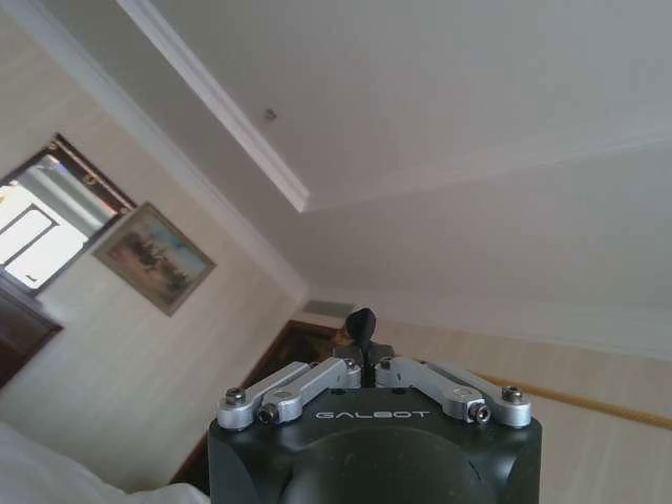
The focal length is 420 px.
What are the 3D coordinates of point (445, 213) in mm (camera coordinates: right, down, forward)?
(605, -255, 2343)

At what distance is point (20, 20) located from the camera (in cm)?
290.4

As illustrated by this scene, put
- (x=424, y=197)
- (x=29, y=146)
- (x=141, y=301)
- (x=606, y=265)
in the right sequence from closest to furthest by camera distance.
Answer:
(x=606, y=265) → (x=424, y=197) → (x=29, y=146) → (x=141, y=301)

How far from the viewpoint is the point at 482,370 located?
241.9 centimetres

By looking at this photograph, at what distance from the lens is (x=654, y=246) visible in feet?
5.835

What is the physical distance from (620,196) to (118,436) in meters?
3.713

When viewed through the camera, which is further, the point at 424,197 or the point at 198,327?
the point at 198,327

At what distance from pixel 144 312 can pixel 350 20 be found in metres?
2.736

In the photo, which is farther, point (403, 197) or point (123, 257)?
point (123, 257)

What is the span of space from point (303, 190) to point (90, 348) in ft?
6.707

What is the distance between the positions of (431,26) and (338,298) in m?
2.630

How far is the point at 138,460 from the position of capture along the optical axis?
132.05 inches

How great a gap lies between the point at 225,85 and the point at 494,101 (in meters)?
1.739

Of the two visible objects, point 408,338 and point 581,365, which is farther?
point 408,338

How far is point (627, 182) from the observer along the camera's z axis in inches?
64.23

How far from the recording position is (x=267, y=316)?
410.2 centimetres

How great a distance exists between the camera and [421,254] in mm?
2797

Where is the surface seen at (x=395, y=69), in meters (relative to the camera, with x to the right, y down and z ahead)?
(0.265, -0.887, 1.934)

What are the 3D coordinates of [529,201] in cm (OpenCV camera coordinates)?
(90.7, -27.5, 196.0)

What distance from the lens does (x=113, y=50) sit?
2.855 meters

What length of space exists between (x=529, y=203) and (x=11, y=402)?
11.669ft

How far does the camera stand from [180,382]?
3578mm

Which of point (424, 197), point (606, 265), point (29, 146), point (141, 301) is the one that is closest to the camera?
point (606, 265)
